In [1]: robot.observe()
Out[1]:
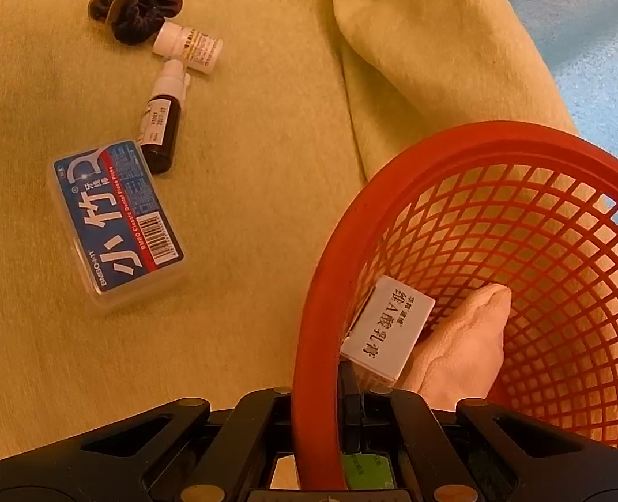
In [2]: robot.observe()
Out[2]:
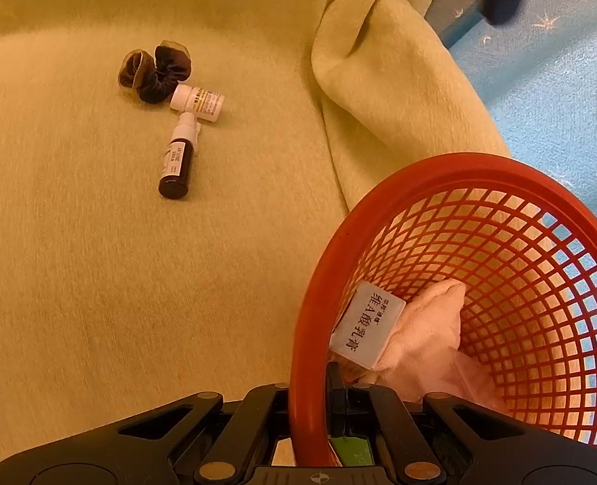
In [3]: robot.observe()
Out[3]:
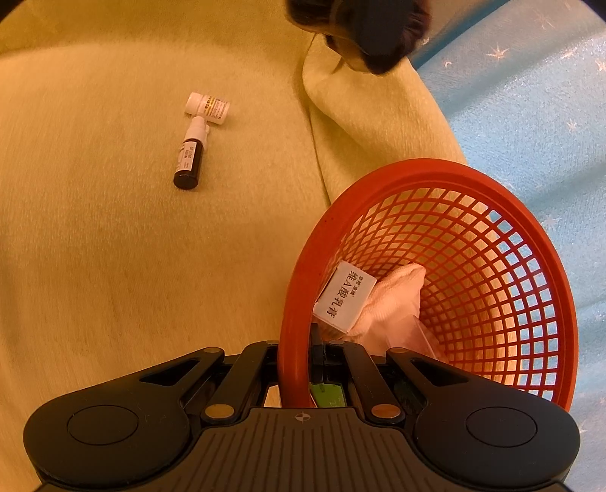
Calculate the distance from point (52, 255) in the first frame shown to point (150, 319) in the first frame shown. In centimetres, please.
6.3
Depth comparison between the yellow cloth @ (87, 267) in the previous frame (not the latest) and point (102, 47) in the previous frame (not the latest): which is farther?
point (102, 47) in the previous frame (not the latest)
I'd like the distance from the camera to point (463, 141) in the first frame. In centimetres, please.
11.0
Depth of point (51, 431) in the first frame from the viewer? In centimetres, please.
17.2
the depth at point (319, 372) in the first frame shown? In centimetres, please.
8.5
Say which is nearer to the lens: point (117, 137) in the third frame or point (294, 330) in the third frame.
point (294, 330) in the third frame
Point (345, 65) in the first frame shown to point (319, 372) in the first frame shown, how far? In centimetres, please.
27.6
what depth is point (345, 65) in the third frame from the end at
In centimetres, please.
30.5
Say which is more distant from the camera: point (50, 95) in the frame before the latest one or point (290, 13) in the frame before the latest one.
point (290, 13) in the frame before the latest one
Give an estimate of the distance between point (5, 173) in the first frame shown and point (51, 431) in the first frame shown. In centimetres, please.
13.7
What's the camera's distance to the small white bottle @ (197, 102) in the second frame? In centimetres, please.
28.1
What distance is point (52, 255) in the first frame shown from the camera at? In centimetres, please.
19.4
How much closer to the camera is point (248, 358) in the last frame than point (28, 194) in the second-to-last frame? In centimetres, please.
12.5
